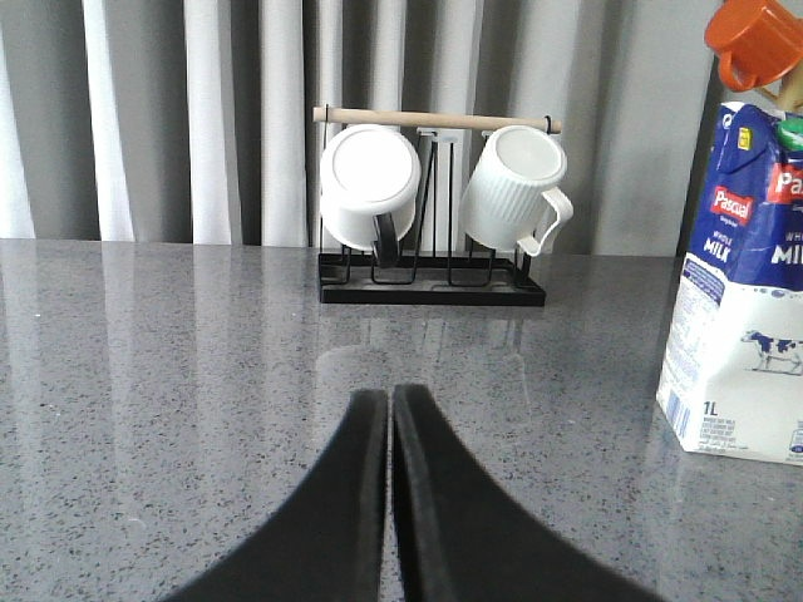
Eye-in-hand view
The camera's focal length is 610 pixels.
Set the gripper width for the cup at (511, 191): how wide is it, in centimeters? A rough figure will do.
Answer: 10 centimeters
